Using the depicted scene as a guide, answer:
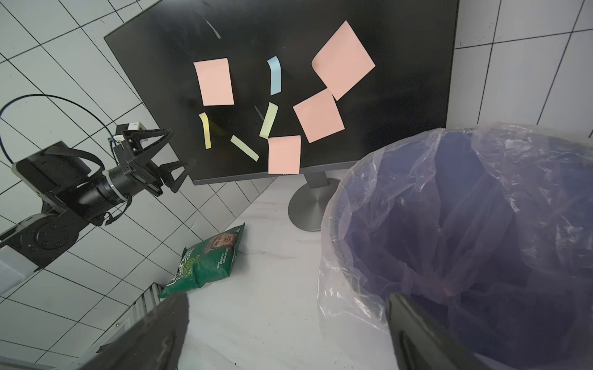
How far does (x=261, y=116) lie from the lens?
43.7 cm

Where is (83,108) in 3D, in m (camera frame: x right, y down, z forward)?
(-0.483, -0.168, 0.486)

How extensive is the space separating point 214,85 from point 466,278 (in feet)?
1.839

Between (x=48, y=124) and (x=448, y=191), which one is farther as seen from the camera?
(x=48, y=124)

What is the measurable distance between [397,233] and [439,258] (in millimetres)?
78

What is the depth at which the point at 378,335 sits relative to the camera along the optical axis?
0.520 ft

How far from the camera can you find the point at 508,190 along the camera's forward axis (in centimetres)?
22.8

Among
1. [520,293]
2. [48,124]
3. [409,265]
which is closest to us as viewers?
[520,293]

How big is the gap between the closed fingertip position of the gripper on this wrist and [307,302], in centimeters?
41.4

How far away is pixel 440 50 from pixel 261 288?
55.9 cm

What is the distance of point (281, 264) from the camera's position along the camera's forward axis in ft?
1.820

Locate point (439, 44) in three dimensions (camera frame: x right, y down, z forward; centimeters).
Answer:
(21.0, -18.2, 28.8)

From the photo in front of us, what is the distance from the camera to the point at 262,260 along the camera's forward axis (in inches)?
23.14

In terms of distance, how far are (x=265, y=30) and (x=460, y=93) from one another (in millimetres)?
382

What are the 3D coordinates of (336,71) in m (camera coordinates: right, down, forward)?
(0.079, -0.175, 0.343)

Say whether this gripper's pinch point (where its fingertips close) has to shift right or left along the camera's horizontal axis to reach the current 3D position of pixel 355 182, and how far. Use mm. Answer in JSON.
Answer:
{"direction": "right", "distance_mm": 89}

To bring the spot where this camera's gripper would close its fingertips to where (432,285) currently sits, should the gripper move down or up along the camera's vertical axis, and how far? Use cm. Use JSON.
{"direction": "down", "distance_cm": 10.3}

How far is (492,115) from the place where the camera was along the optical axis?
38.9 cm

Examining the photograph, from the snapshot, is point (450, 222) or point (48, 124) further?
point (48, 124)

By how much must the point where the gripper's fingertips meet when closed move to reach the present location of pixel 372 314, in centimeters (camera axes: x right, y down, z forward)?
(6.6, 4.6, 7.0)

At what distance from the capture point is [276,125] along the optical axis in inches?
17.27

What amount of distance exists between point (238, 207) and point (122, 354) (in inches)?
31.25

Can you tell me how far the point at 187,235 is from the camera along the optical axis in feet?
2.383

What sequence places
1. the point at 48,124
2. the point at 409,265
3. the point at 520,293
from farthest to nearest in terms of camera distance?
the point at 48,124, the point at 409,265, the point at 520,293

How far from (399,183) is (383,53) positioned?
0.184 metres

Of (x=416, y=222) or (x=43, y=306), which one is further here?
(x=43, y=306)

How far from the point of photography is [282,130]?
44.0 centimetres
